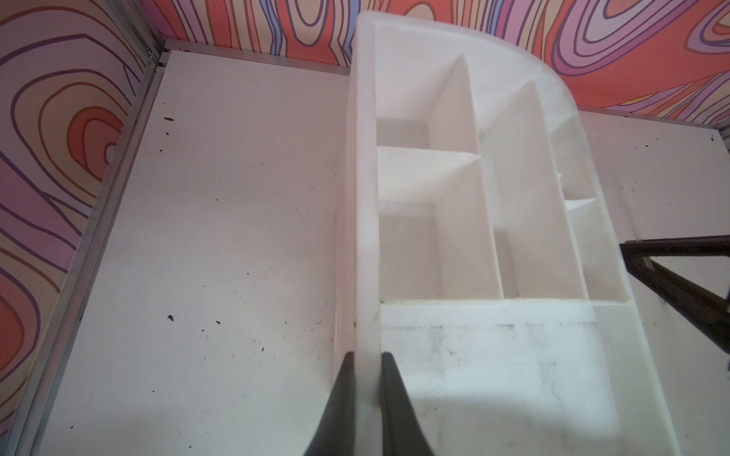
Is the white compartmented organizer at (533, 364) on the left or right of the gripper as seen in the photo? right
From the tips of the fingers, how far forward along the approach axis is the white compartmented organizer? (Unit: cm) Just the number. 3.3
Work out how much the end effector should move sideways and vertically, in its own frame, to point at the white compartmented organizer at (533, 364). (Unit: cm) right by 9.5, down by 4.5
